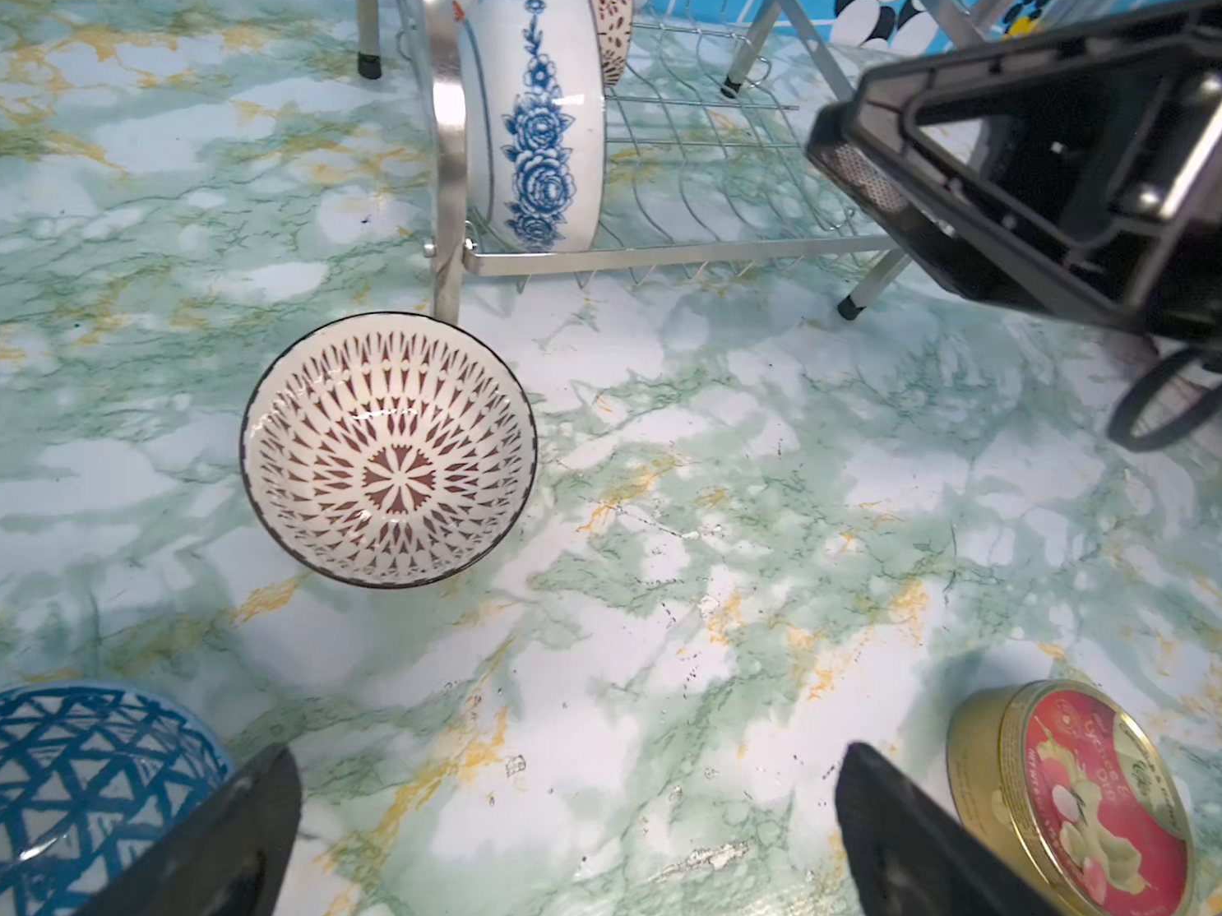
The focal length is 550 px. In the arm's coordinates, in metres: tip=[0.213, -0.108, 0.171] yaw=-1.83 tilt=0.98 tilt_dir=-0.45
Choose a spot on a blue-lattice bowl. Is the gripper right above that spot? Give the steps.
Blue-lattice bowl: at (7, 809)
Spot straight below the gripper: (453, 771)
Gap right in the image ≈ -0.145 m
Gap up in the image ≈ -0.010 m
Image right, in the arm's axes = (cos(yaw), sin(yaw)) = (cos(-1.83), sin(-1.83)) = (-0.256, -0.967)
Image up, in the arm's axes = (-sin(yaw), cos(yaw)) = (0.967, -0.256)
Move = gap right · image right + gap up · image up = -0.145 · (-0.256, -0.967) + (-0.010) · (0.967, -0.256) = (0.027, 0.143) m
New position = tip + move = (0.213, -0.108) + (0.027, 0.143) = (0.240, 0.035) m
Distance to move = √(0.027² + 0.143²) = 0.146 m
Lined up (within 0.02 m)? 0.146 ≥ 0.02, so no
